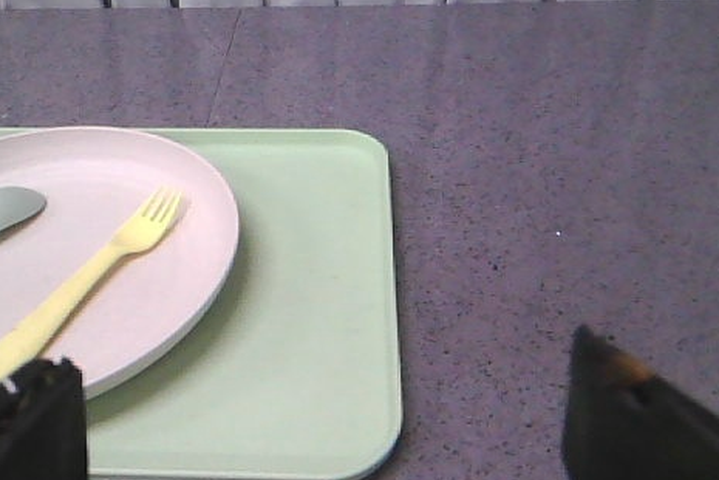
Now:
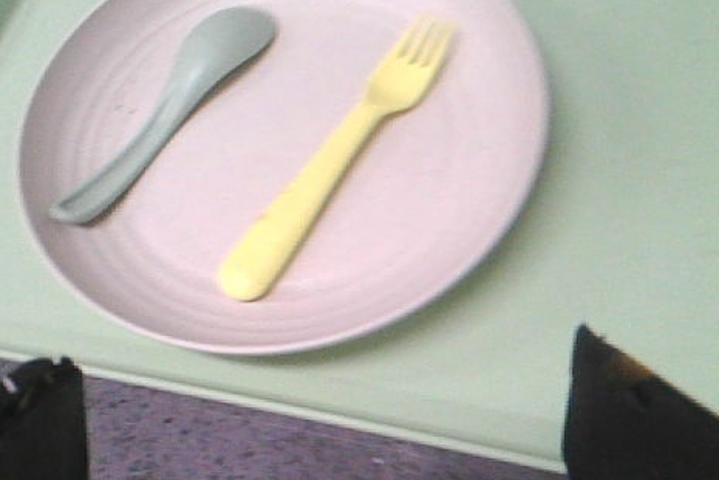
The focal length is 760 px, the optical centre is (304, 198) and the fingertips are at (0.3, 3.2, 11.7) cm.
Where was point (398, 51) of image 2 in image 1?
[141, 212]
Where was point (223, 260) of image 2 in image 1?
out of view
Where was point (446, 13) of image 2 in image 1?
[181, 187]
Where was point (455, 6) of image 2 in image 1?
[185, 180]
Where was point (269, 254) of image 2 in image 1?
[14, 358]
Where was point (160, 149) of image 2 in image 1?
out of view
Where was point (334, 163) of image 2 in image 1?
[79, 289]
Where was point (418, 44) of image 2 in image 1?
[156, 206]
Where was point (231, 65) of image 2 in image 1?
[2, 226]
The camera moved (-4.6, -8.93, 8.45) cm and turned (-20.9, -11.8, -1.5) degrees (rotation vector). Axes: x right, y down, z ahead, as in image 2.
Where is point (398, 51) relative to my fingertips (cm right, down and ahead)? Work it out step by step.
In image 1: (141, 212)
Lens distortion: small
Corrected for the turn = (141, 212) rotated by (20.9, 11.8, 1.5) degrees = (300, -77)
Parallax in y = -77 - 51 = -128 px
Pixels from centre = -77 - 198 = -275 px
Depth = (focal length * move down - pixels from centre * move ahead) / parallax = (760 * (-8.93) - (-275) * 8.45) / (-128) = (-6786.8 - (-2323.75)) / (-128) = -4463.05 / (-128) = 34.9 cm
Right of the camera = (x - centre x) * depth / focal length = (398 - 304) * 34.9 / 760 = 4.3 cm
Down from the camera = (y - centre y) * depth / focal length = (51 - 198) * 34.9 / 760 = -6.8 cm
From the fingertips = (right, down, depth) - fingertips = (4.3, -6.8, 34.9) - (0.3, 3.2, 11.7) = (4.0, -10.0, 23.2) cm
Is that point where the fingertips would close? no
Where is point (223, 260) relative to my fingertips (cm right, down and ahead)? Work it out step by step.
In image 1: out of view, so can't triangulate
Depth by eye ≈ 30.5 cm
Right of the camera = (x - centre x) * depth / focal length = (223 - 304) * 30.5 / 760 = -3.3 cm
Down from the camera = (y - centre y) * depth / focal length = (260 - 198) * 30.5 / 760 = 2.5 cm
From the fingertips = (right, down, depth) - fingertips = (-3.3, 2.5, 30.5) - (0.3, 3.2, 11.7) = (-3.6, -0.7, 18.8) cm
Is that point where the fingertips would close? no
